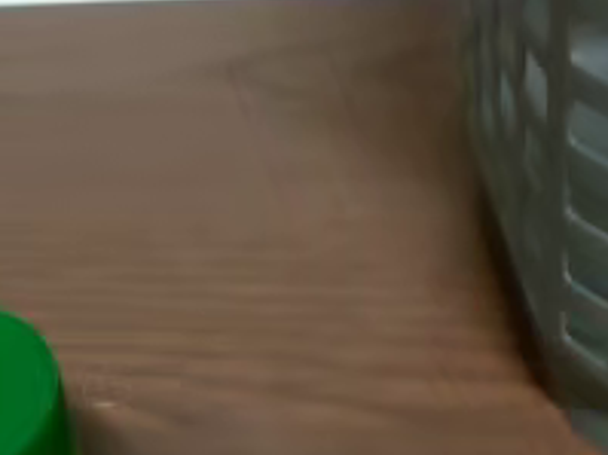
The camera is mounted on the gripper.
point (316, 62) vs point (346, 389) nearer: point (346, 389)
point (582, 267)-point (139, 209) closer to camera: point (582, 267)
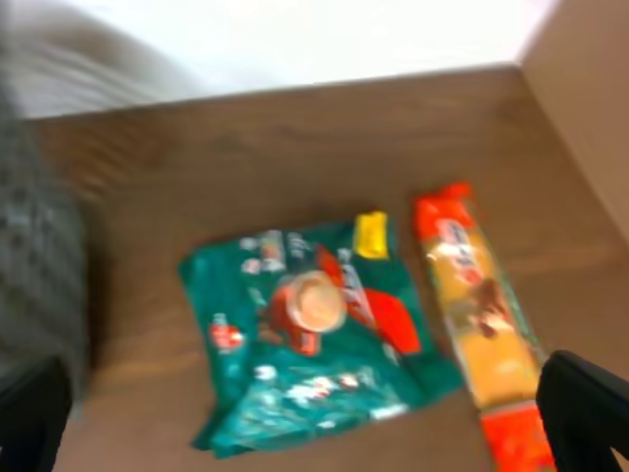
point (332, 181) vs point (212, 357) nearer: point (212, 357)
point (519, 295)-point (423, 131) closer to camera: point (519, 295)
